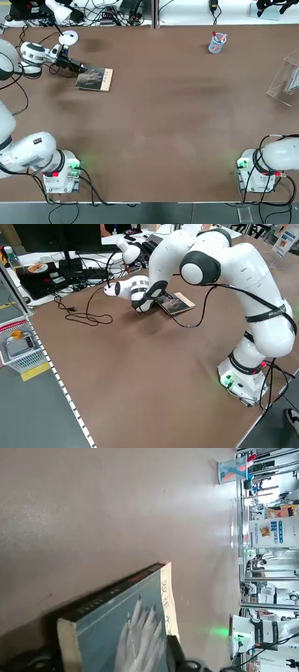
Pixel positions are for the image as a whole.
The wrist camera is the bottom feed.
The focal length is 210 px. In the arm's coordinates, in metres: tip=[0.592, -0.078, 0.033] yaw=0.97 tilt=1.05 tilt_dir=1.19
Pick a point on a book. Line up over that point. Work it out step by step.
Book: at (122, 620)
Where the gripper would land: (119, 641)
Offset right in the image ≈ 0.006 m
Offset up in the image ≈ 0.015 m
Image right, in the arm's axes = (cos(yaw), sin(yaw)) = (cos(0.97), sin(0.97)) = (0.565, 0.825)
Image up, in the arm's axes = (-sin(yaw), cos(yaw)) = (-0.825, 0.565)
Move = offset right * image right + offset up * image up = 0.006 * (0.565, 0.825) + 0.015 * (-0.825, 0.565) = (-0.009, 0.013) m
Goal = tip + move = (0.592, -0.078) + (-0.009, 0.013) = (0.583, -0.065) m
Length of the move = sqrt((-0.009)^2 + 0.013^2) = 0.016 m
Already lined up (within 0.02 m)? 0.016 < 0.02, so yes
